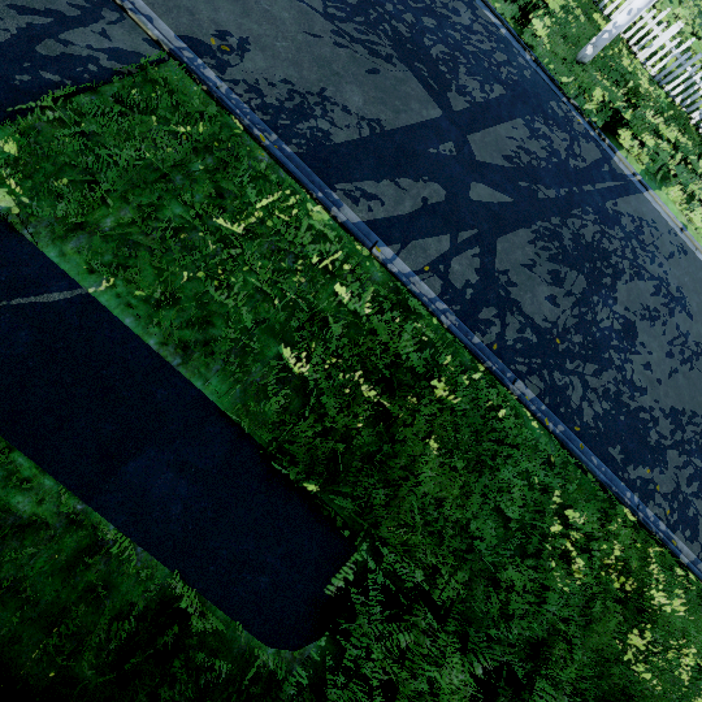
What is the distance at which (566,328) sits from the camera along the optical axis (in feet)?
22.4

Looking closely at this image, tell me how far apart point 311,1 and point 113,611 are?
8084 mm

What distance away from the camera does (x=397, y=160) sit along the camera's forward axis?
20.1 feet

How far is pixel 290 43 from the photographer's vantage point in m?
5.78

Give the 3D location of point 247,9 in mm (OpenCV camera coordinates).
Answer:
(-1454, -4811, 5593)

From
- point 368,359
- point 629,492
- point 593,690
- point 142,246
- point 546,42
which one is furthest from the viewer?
point 546,42

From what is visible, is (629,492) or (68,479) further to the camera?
(629,492)

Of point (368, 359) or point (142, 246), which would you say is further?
point (368, 359)

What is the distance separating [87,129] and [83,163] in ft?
1.45

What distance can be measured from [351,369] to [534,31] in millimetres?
9336

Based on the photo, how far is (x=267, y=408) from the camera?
13.8 feet

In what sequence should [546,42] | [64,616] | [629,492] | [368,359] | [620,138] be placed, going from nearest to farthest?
[64,616]
[368,359]
[629,492]
[546,42]
[620,138]

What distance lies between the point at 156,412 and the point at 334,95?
5.04 metres

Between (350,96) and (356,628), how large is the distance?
6.72 metres

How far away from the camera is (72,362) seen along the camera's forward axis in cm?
357

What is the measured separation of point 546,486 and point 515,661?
2.00 meters

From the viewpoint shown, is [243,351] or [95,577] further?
[243,351]

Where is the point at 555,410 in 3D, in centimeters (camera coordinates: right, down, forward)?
(303, 86, 625)

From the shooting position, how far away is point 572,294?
281 inches

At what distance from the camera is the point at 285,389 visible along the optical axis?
4389mm

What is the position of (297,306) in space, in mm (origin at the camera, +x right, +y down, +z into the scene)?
(-615, -521, 4706)

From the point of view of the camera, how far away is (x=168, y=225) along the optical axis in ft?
14.0

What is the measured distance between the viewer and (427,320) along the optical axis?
5.44m
